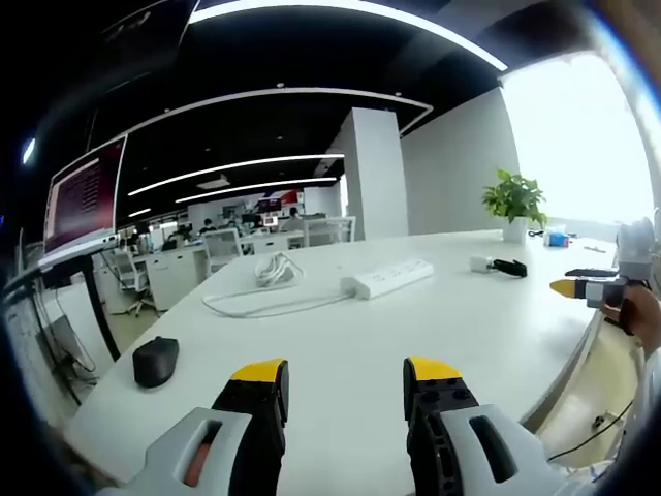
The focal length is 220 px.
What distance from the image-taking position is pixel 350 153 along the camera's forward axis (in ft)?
9.92

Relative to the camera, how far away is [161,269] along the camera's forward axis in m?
2.05

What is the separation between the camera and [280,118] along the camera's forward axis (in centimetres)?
303.5

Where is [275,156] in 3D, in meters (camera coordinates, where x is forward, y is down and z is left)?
(4.546, -2.415, 1.517)

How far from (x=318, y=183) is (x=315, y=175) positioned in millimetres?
437

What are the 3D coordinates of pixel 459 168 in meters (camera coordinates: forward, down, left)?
(2.569, -1.286, -1.679)

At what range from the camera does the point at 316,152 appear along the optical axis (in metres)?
4.54

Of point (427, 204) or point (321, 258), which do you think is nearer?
point (321, 258)

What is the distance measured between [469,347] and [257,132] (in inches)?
171.85

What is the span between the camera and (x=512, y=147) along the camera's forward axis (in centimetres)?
165.7

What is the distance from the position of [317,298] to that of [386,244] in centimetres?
67.8

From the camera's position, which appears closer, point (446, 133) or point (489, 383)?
point (489, 383)

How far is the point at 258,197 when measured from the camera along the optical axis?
479.9cm

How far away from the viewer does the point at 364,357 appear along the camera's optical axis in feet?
0.72

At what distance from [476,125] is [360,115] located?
1.67 meters

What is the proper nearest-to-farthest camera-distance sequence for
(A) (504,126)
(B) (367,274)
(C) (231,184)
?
(B) (367,274) < (A) (504,126) < (C) (231,184)

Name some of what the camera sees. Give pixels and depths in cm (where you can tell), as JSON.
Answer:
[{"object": "charger", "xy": [499, 266], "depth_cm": 41.7}, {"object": "black mouse", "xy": [155, 361]}, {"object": "white power strip", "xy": [389, 277], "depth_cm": 39.8}, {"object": "monitor", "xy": [85, 196]}, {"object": "white desk", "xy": [351, 341], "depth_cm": 25.5}]

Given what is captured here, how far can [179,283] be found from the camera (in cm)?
214.9
